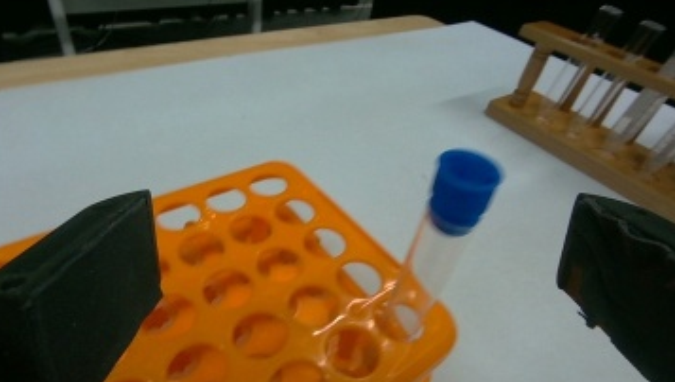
- Distance, the orange rack at 278,305 to the point at 33,146 in meters? Digits only.
= 0.229
- Find the distance between the point at 235,375 and the point at 664,112. I need it in meters. Digits only.
= 0.529
- depth of the orange rack at 278,305
I need it in meters. Digits only.
= 0.148
- The point at 38,150 to the point at 401,335, how far in meters? Digits only.
= 0.264
- Please report the distance between the lens and the point at 375,303. I need it in meters. Digits only.
= 0.155
- For this image, determine the depth of the point at 235,375. I need it in meters. Digits only.
= 0.126
- The point at 664,112 is it farther from camera than the point at 38,150?
= Yes.
